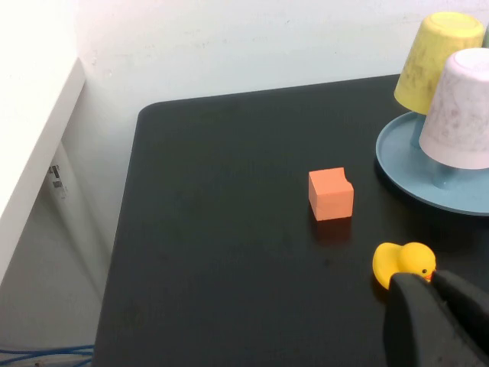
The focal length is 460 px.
Suppose the cup gets flicked horizontally so it leaves the picture as soon as possible. Does it go right or left? Return JSON. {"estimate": "right"}
Is the rubber duck less or more of a hazard to an arm working on the right side of the view than to one on the left? Return JSON. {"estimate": "more"}
Would a small pan to the right move the cup closer to the edge of the picture? Return JSON. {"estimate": "no"}
Working up from the photo's lower edge, would the rubber duck be met later than the orange cube at (330, 189)? Return JSON. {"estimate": "no"}
If the rubber duck were turned to face the orange cube at (330, 189), would it be facing to the right or left in the photo? Return JSON. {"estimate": "left"}
Using the usual image convention with the origin at the top-left corner, which has a greater row index: the rubber duck or the cup? Return JSON. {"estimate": "the rubber duck"}
